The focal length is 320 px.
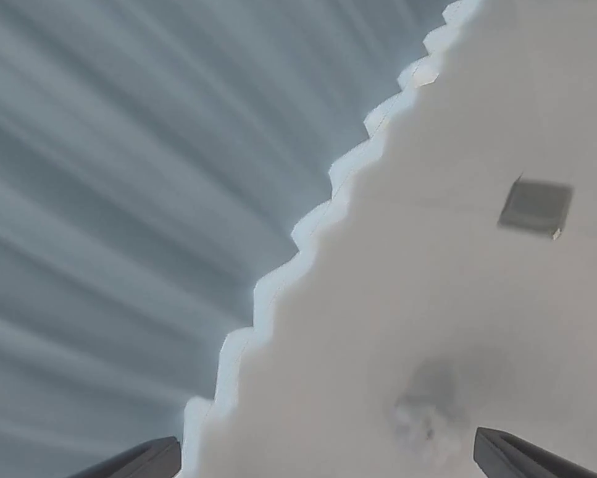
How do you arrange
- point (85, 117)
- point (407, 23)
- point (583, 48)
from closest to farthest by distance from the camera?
point (85, 117) → point (583, 48) → point (407, 23)

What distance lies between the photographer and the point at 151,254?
2.002 feet

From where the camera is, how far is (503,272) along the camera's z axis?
18.47 inches

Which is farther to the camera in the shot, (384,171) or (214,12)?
(384,171)

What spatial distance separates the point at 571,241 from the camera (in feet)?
1.350

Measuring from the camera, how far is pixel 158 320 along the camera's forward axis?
676 mm

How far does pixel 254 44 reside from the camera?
63.3cm

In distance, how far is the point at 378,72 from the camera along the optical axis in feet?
2.642

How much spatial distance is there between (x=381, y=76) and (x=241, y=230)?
0.555 m

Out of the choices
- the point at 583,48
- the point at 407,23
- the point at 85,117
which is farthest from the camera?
the point at 407,23

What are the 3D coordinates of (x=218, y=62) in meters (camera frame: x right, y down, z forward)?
(-0.163, -0.354, 0.603)

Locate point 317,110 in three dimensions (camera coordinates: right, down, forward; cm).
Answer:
(4.1, -31.2, 76.1)

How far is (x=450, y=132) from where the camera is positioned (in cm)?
71.8

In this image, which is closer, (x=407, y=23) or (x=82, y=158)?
(x=82, y=158)

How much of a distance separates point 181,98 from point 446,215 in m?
0.560

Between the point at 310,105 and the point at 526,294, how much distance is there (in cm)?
61.2

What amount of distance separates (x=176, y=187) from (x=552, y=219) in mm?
688

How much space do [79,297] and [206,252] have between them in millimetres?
281

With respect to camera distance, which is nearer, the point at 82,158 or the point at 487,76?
the point at 82,158

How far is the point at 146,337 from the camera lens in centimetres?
65.0

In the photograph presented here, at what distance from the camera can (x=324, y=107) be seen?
765 mm

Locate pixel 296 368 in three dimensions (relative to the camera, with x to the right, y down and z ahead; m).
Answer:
(-0.007, 0.275, 0.649)

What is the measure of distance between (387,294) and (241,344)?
415mm
